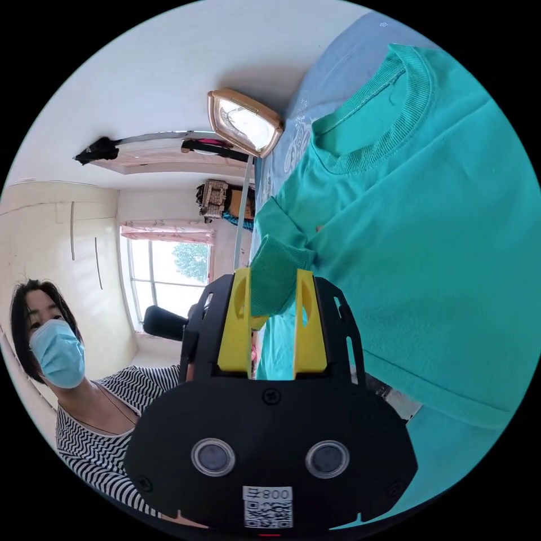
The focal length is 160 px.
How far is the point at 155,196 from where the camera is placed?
3381mm

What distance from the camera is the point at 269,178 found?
0.956 meters

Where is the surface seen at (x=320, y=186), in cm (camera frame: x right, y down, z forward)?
(12.0, -23.1, 36.3)

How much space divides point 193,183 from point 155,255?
9.202ft

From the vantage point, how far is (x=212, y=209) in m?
2.970

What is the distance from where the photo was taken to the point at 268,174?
39.20 inches

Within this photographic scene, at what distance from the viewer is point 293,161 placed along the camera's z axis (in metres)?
0.557

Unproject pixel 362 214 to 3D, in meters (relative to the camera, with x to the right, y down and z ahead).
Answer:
(0.150, -0.104, 0.232)

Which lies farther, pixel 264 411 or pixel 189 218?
pixel 189 218

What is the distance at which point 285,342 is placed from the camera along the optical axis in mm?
536

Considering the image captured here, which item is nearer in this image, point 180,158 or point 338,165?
point 338,165

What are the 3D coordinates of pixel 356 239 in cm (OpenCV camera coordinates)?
(14.2, -6.4, 24.8)

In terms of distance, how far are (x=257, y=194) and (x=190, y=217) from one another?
3.471 metres

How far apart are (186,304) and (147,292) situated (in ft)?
5.132

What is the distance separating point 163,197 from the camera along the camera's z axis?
3466mm

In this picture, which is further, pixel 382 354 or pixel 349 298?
pixel 349 298

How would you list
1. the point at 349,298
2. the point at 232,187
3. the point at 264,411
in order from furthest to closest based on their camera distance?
1. the point at 232,187
2. the point at 349,298
3. the point at 264,411

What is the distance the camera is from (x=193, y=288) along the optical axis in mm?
5020

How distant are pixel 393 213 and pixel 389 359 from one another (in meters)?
0.200

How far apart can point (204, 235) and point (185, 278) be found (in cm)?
170.2

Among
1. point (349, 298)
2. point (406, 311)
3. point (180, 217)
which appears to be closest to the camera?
point (406, 311)

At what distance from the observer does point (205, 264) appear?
4.752 meters

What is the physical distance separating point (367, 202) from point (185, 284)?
18.714 ft
